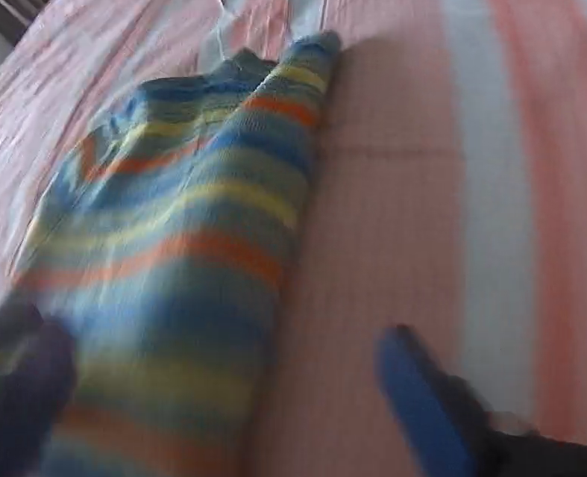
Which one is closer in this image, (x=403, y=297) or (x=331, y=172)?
(x=403, y=297)

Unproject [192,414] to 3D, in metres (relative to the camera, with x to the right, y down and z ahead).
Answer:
(-0.030, 0.056, 0.134)

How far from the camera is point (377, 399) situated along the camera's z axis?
126 millimetres

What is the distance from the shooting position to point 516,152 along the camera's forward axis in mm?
143

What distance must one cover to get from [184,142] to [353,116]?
0.094 metres

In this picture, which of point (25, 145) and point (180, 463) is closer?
point (180, 463)

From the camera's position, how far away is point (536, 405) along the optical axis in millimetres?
104

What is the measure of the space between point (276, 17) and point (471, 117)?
181mm

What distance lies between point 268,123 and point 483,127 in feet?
0.290

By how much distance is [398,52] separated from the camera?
0.202 m

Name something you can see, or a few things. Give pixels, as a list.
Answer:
- sweater (181,255)

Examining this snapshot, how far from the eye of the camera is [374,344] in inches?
5.37

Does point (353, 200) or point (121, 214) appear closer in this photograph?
point (353, 200)

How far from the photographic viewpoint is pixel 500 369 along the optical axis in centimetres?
11.3

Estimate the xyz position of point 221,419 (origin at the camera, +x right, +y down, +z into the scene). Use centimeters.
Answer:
(-2.1, 5.7, 13.5)

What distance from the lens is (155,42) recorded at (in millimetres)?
371

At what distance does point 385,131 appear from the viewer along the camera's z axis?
18.0 centimetres

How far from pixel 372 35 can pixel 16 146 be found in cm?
40.9
